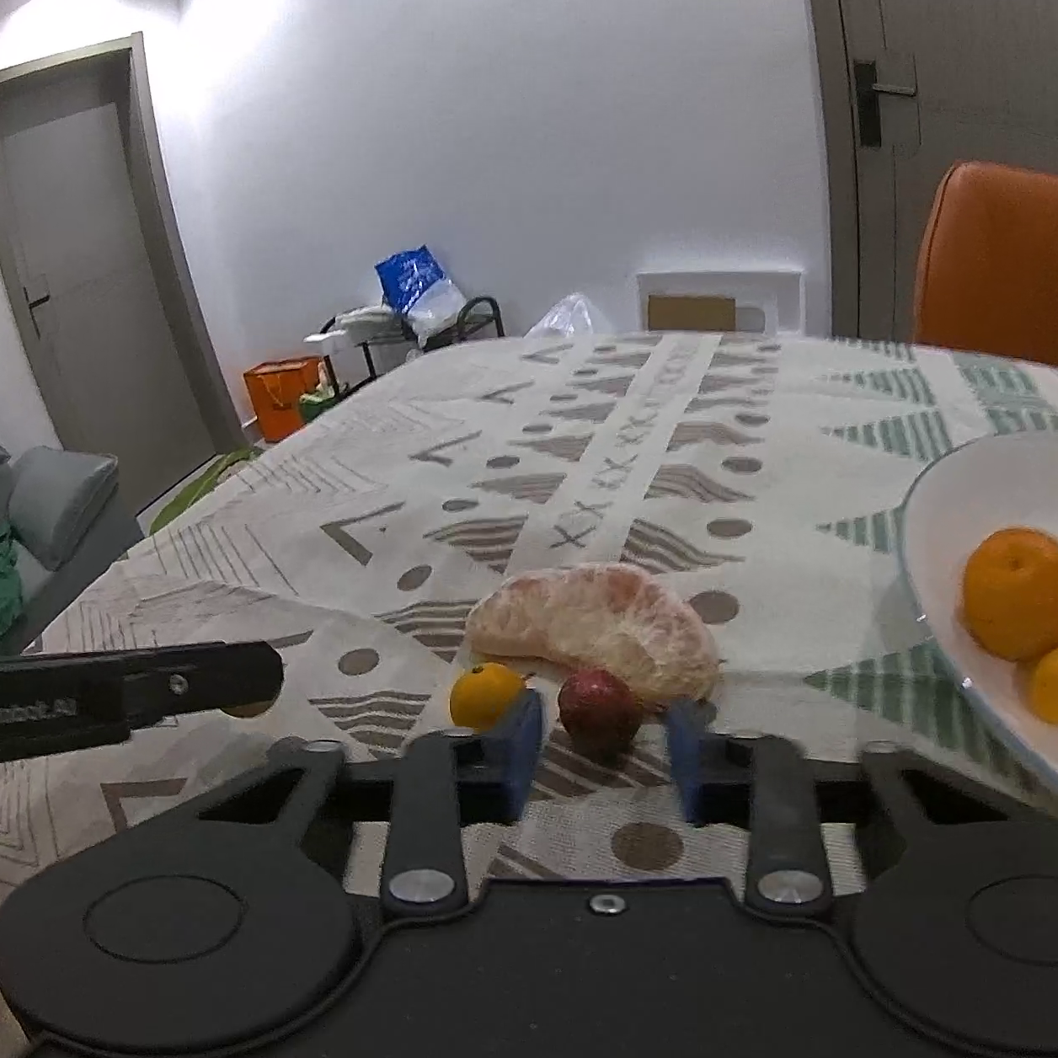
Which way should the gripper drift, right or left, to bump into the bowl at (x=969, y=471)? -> Right
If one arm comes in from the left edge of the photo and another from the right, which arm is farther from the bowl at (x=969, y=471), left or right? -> Left
